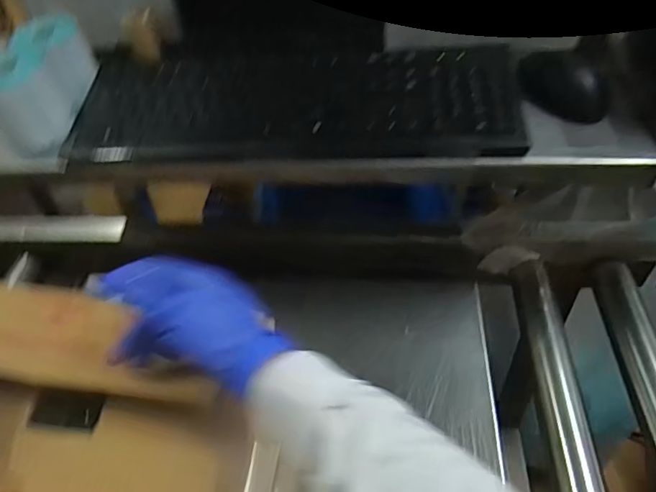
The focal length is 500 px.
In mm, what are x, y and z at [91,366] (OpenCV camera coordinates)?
(-200, 102, 427)

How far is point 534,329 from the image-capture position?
0.597 m

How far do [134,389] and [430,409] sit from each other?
0.956 feet

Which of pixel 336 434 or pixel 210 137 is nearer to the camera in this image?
pixel 336 434

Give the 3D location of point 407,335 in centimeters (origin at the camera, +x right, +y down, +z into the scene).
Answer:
(9.2, 10.4, 58.4)

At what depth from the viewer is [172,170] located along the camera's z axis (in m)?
0.489

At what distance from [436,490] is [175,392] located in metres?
0.251

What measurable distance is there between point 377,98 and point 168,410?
1.112 feet

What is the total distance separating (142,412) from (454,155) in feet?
1.141

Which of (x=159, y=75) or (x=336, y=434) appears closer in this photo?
(x=336, y=434)

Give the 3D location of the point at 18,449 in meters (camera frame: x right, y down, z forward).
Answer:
(-0.238, 0.156, 0.387)

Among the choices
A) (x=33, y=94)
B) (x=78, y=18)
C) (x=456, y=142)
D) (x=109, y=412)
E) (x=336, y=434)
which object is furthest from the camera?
(x=78, y=18)

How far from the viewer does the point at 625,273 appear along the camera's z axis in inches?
24.92

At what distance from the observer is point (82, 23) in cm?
58.6

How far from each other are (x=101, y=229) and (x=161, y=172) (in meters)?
0.246

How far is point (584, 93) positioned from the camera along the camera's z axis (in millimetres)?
485

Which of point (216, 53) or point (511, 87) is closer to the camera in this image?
point (511, 87)

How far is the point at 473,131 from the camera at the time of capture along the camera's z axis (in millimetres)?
452

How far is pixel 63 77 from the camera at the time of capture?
1.739ft

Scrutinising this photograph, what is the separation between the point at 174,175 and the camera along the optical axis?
49.0 centimetres

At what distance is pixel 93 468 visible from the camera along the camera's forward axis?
15.16 inches

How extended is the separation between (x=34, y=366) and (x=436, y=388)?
382 mm

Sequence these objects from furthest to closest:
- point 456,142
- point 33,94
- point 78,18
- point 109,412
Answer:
point 78,18 > point 33,94 > point 456,142 > point 109,412
